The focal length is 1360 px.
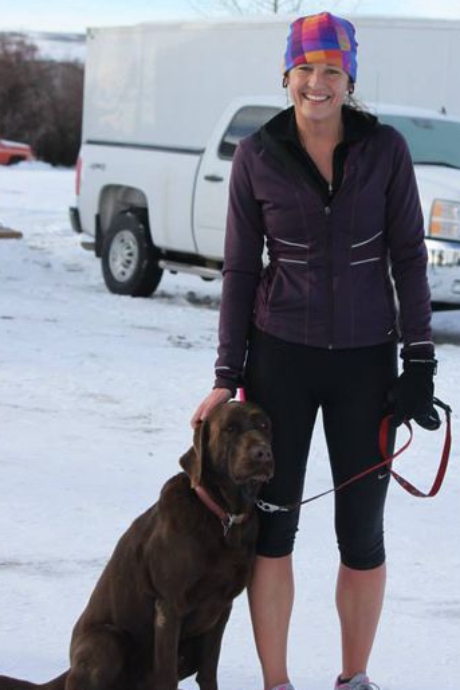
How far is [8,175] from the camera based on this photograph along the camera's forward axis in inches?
1279

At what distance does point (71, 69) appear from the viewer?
45.4 metres

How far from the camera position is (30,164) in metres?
37.5

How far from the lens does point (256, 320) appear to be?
368 cm

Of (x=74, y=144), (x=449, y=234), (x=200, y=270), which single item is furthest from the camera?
(x=74, y=144)

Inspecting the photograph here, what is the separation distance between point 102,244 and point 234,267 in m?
9.49

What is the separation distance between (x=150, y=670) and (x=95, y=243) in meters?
9.98

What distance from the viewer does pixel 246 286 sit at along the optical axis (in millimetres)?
3665

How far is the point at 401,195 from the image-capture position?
11.7ft

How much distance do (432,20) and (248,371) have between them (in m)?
10.9

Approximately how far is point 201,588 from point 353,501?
488 mm

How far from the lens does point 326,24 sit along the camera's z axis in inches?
138

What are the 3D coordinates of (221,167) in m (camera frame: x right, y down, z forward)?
(-0.07, -1.53, 11.70)

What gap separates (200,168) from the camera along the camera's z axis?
39.1 feet

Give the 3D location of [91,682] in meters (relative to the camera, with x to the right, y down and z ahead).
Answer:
(-0.36, 0.87, 3.53)

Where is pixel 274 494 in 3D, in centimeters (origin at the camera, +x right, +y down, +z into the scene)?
(12, 40, 361)

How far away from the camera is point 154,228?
1238cm

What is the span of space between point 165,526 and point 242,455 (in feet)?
0.97

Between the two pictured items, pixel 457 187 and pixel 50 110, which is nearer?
pixel 457 187

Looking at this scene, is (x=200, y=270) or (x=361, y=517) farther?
(x=200, y=270)

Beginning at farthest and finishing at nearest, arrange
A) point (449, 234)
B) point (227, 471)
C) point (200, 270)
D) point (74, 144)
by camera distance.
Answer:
point (74, 144) → point (200, 270) → point (449, 234) → point (227, 471)

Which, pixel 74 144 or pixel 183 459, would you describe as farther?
pixel 74 144

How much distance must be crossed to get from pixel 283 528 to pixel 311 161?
974 mm
